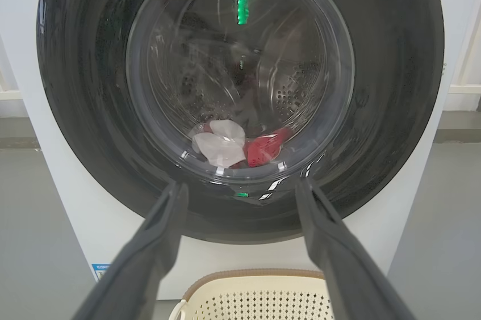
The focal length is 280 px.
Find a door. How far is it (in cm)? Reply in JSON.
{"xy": [85, 110], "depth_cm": 33.5}
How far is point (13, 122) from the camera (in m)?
1.12
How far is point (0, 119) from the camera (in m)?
1.14
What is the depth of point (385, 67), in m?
0.32
